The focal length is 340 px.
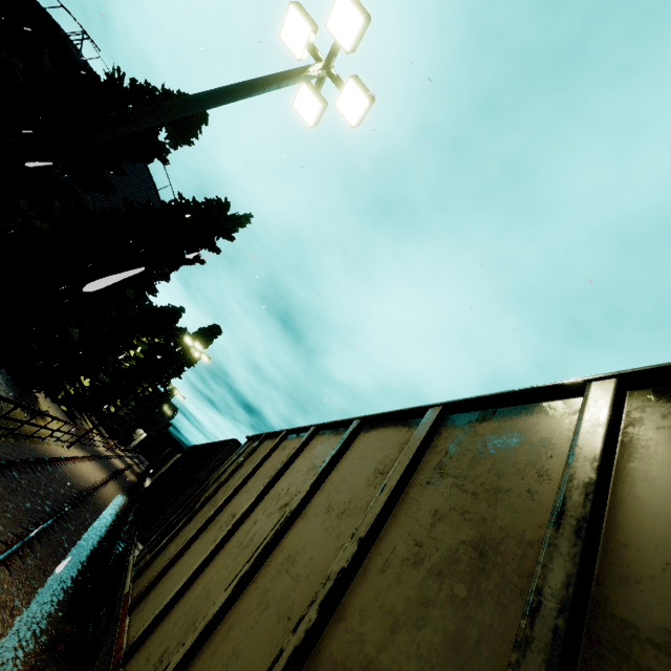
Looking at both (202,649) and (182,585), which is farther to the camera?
(182,585)

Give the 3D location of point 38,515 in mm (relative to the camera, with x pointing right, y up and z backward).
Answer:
(-7870, -4761, -8883)

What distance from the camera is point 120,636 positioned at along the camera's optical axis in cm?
354

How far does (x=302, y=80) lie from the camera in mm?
6617

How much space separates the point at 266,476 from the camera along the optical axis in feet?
14.8

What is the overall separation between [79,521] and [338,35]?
15.7 metres

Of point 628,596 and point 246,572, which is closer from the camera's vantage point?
point 628,596

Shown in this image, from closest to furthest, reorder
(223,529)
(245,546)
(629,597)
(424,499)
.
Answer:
(629,597) < (424,499) < (245,546) < (223,529)

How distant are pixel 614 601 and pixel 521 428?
94cm

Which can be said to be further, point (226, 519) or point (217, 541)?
point (226, 519)

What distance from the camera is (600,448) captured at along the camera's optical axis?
54.6 inches

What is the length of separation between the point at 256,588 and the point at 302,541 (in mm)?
461

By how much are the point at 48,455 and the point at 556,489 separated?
19975mm

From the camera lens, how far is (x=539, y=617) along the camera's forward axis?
1.07 metres

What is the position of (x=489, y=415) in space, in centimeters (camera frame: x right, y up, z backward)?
(101, -53, -221)

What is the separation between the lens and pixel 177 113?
5016 mm

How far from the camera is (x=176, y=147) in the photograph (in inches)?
525

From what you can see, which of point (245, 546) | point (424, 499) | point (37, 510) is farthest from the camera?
point (37, 510)

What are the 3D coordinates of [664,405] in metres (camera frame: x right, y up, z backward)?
(1.40, -0.30, -1.43)

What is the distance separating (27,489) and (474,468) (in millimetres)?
13221

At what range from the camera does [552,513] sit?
1.31 metres

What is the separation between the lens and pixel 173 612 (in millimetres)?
3170

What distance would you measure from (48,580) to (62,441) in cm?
1770
